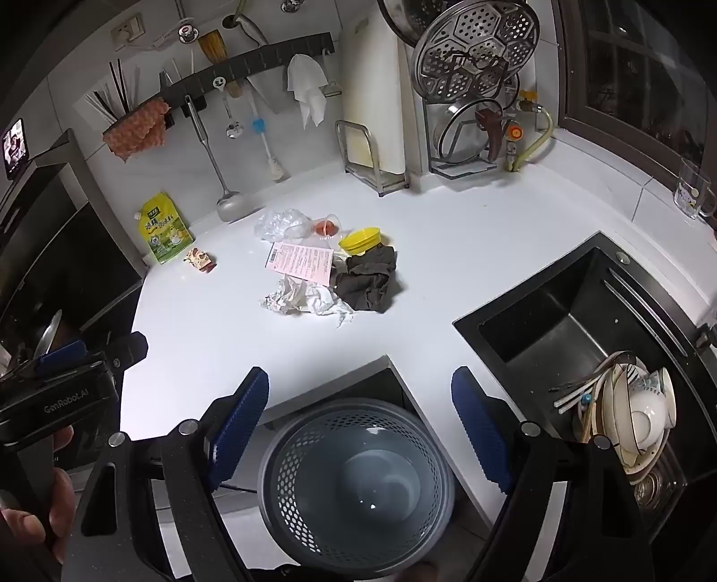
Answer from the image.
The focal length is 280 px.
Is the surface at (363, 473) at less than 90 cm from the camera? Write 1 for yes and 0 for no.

1

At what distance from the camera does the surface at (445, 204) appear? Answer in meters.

0.534 m.

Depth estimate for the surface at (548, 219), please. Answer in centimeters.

45.4 cm.

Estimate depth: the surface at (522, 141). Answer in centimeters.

51.9 cm.

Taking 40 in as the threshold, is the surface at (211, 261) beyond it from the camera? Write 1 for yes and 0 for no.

0

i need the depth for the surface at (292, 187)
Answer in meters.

0.709 m.

